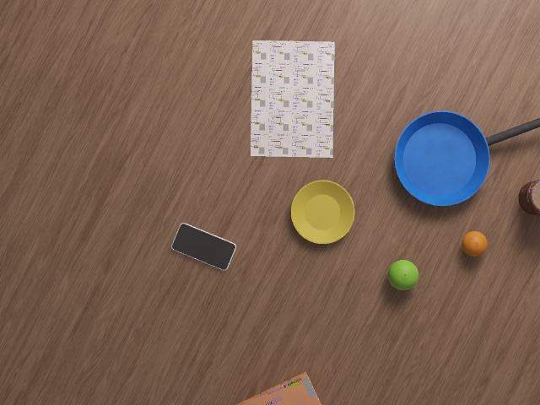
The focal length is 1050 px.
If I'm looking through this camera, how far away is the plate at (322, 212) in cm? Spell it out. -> two hundred sixty-eight centimetres
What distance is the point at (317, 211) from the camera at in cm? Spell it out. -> two hundred sixty-eight centimetres
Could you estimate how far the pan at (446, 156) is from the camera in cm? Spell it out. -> two hundred sixty-nine centimetres
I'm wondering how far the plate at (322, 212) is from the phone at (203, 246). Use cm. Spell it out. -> thirty-one centimetres
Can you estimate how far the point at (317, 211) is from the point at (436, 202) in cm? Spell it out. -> thirty centimetres
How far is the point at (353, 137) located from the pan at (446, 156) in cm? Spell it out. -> twenty-four centimetres
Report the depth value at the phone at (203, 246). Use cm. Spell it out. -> two hundred sixty-seven centimetres
